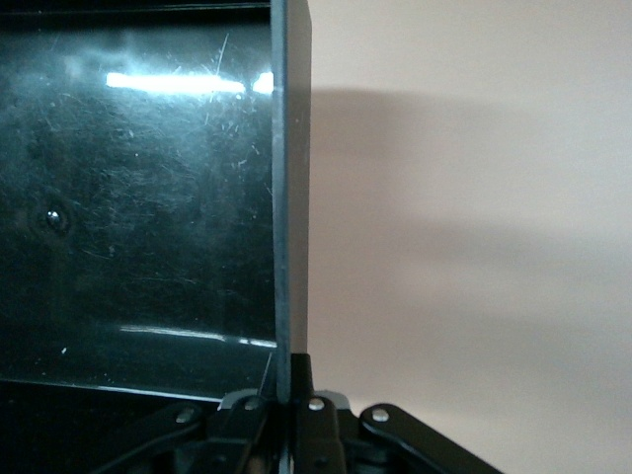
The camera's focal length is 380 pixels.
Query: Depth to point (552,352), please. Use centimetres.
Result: 31.7
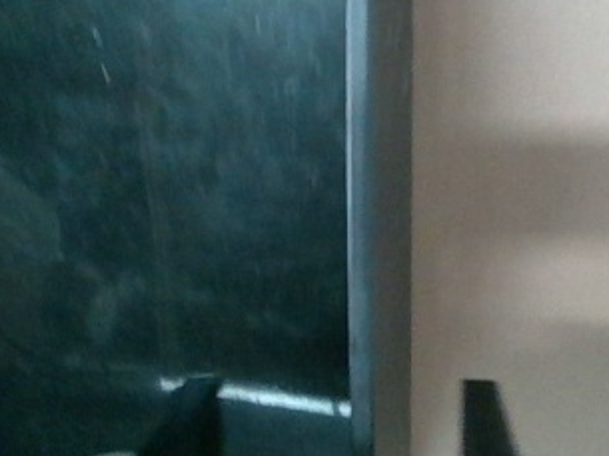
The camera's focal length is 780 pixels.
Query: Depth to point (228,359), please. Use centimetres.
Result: 26.4
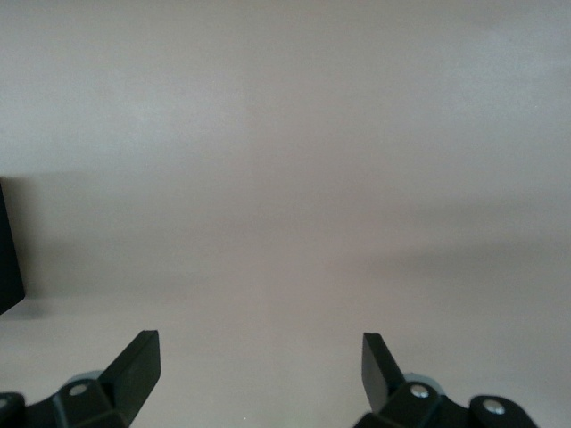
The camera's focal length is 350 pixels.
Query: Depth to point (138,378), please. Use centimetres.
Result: 12.9
